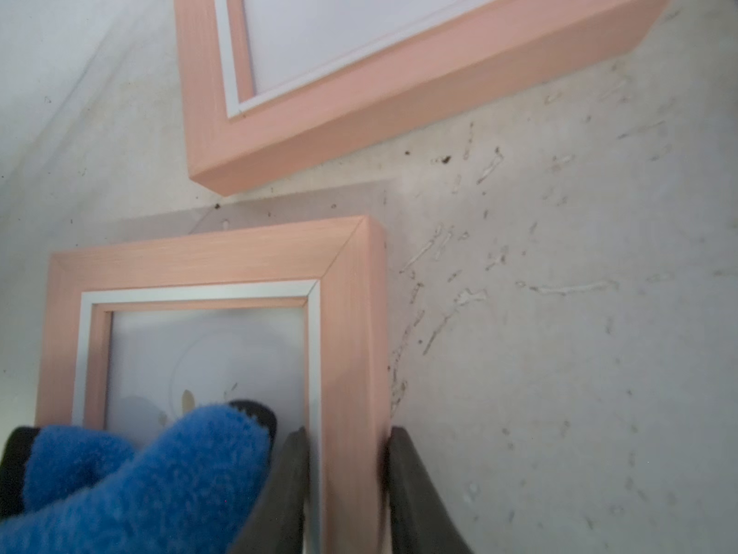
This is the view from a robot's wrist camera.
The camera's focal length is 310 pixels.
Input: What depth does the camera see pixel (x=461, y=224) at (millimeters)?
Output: approximately 101 mm
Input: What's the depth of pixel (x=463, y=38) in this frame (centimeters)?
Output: approximately 8.6 cm
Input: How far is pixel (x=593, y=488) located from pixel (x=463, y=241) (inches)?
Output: approximately 2.8 in
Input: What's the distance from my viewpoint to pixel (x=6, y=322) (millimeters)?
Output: approximately 166 mm
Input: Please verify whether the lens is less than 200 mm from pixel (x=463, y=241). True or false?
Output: true
